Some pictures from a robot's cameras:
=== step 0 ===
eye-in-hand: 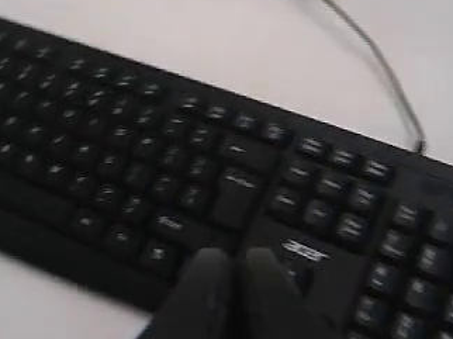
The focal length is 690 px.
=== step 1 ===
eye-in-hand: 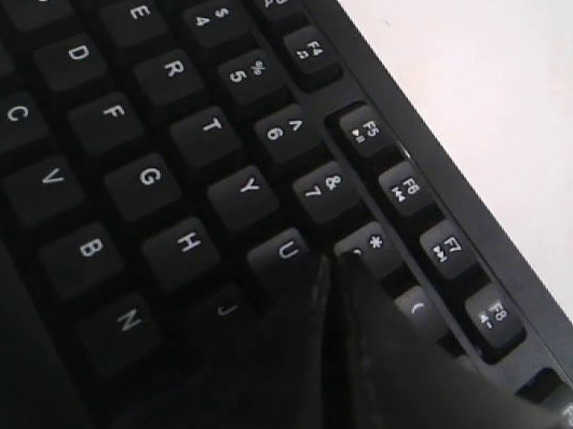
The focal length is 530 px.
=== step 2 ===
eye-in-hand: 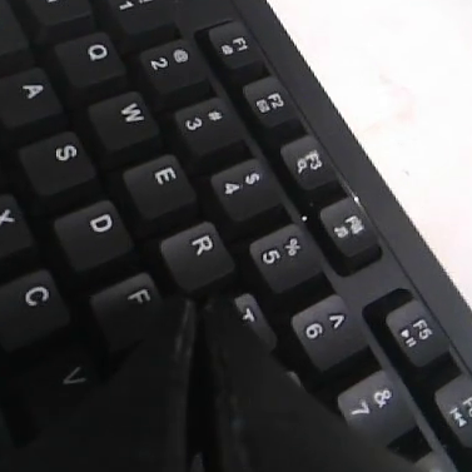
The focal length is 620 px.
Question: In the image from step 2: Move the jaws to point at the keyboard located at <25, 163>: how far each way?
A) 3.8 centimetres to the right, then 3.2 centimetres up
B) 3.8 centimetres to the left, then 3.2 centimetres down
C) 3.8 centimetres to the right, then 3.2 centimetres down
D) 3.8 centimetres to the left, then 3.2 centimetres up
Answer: D

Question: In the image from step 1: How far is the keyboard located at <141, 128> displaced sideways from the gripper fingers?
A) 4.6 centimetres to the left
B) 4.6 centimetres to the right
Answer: A

